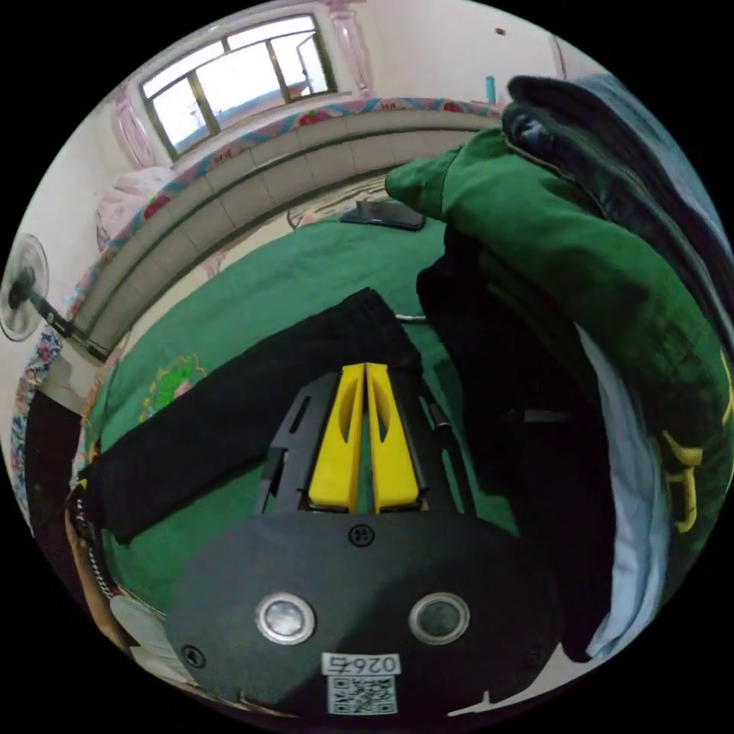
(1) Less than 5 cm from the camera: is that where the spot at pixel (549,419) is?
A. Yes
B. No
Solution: B. No
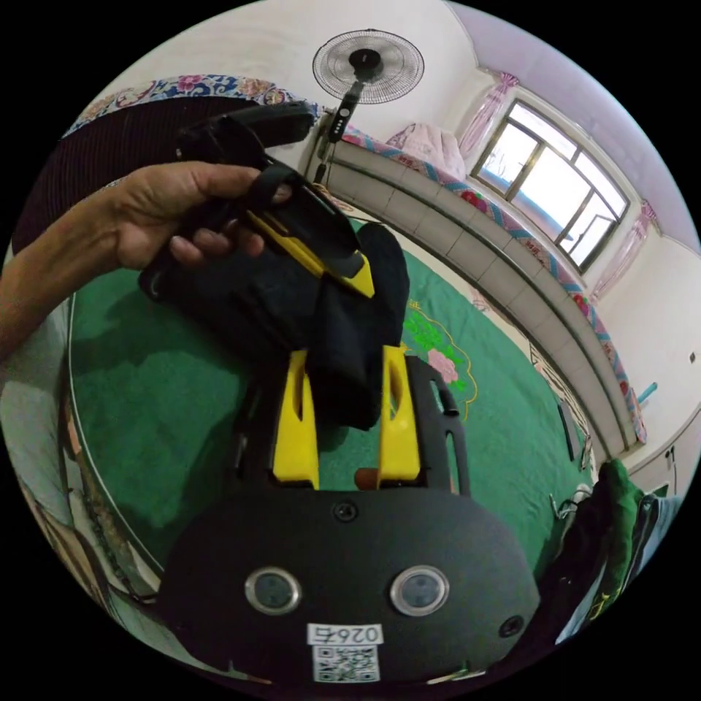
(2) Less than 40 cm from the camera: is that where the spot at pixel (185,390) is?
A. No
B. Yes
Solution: B. Yes
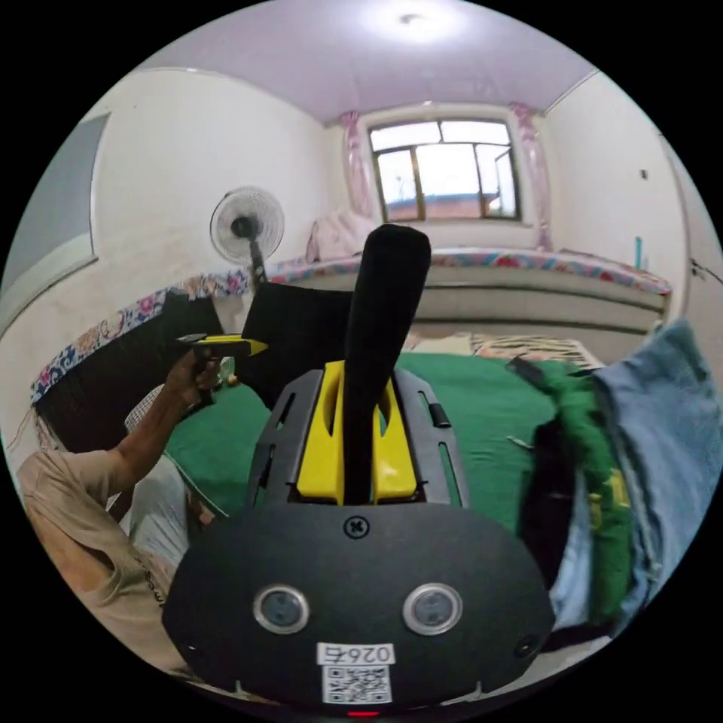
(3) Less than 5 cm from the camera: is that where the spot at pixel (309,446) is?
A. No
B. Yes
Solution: A. No
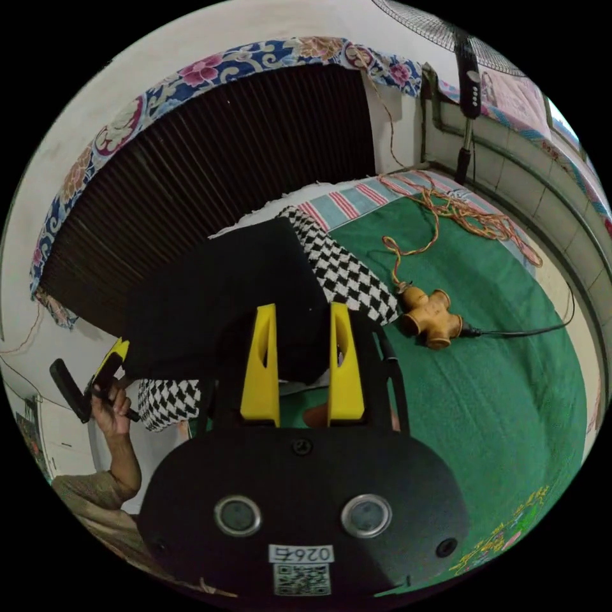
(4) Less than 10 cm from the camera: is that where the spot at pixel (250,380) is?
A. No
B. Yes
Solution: B. Yes
